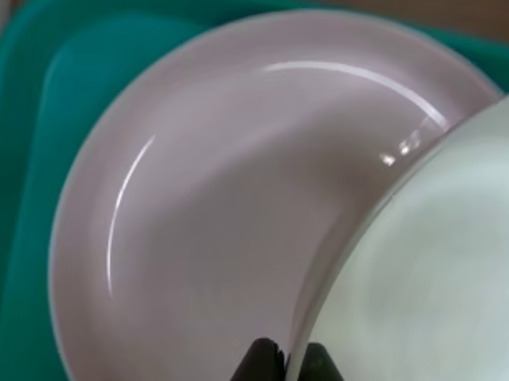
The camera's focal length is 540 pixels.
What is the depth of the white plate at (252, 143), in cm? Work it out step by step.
Actual size ≈ 16.6 cm
Edge pixels: (69, 375), (375, 19)
Size in the image = √((375 − 69)² + (375 − 19)²) = 469 px
Distance from the camera = focal length × actual size ÷ size in the image = 540 × 16.6 ÷ 469 = 19.1 cm
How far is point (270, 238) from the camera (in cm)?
20.8
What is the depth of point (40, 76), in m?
0.202
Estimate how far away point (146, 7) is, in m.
0.204
